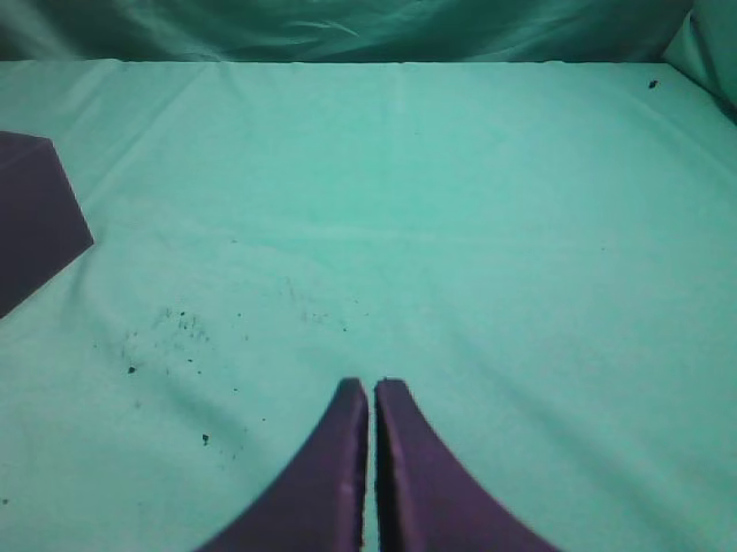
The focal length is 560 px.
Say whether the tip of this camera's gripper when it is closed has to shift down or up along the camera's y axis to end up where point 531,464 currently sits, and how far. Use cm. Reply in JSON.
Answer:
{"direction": "down", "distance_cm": 6.8}

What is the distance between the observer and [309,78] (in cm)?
63.5

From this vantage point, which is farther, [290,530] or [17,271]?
[17,271]

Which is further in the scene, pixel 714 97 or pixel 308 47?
pixel 308 47

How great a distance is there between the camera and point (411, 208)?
41.9 cm

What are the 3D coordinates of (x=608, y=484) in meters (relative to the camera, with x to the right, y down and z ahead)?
(0.102, 0.099, 0.244)

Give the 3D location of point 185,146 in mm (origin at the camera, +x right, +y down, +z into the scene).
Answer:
(-168, -99, 516)

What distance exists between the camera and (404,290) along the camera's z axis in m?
0.35

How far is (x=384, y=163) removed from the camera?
1.555 feet

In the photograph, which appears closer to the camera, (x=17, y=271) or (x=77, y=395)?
(x=77, y=395)

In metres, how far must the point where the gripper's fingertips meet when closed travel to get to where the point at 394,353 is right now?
0.19

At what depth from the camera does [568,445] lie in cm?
26.0

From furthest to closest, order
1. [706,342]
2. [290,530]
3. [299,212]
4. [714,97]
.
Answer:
[714,97] → [299,212] → [706,342] → [290,530]

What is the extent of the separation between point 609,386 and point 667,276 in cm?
10.1

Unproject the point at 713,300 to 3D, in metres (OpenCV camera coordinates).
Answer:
(0.197, 0.026, 0.327)

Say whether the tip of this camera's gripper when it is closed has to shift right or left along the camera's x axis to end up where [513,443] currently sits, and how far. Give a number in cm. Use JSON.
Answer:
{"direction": "right", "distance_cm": 6.7}

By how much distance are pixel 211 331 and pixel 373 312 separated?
9.5 centimetres

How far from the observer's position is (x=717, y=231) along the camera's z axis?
377 millimetres

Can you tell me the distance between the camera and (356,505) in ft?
0.24

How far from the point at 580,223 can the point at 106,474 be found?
32.1cm

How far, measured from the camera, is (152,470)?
0.852 feet

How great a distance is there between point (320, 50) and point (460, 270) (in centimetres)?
42.4

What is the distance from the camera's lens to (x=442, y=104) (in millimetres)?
564

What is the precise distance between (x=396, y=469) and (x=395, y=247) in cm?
30.4

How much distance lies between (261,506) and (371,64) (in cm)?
63.8

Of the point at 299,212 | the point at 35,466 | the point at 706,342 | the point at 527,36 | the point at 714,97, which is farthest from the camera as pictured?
the point at 527,36

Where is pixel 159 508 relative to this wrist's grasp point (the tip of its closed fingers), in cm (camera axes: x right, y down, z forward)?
(-9.0, 8.4, 12.4)
